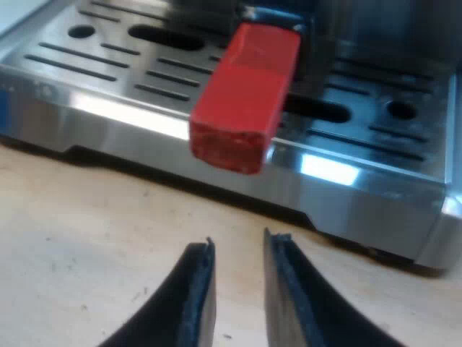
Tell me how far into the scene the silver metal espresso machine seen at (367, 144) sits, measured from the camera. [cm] Roughly 24.9 centimeters from the viewpoint.
